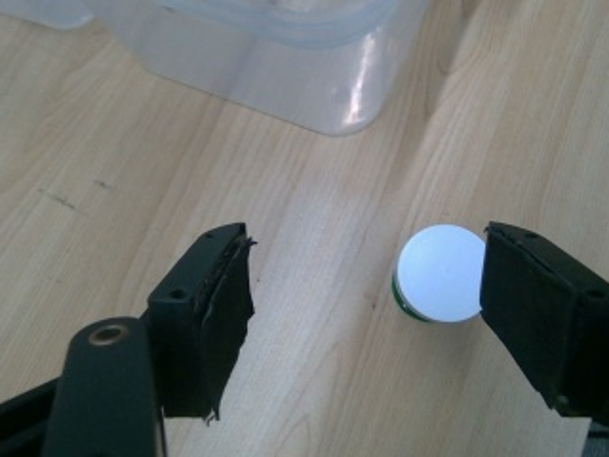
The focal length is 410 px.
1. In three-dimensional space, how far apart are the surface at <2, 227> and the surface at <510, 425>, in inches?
12.3 inches
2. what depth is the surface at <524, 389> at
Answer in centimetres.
19.8 centimetres
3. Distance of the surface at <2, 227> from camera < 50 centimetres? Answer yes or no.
Yes
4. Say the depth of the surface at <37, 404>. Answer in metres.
0.063 metres
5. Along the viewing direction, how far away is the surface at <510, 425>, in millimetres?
196 millimetres
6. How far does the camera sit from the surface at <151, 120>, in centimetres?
26.7 centimetres
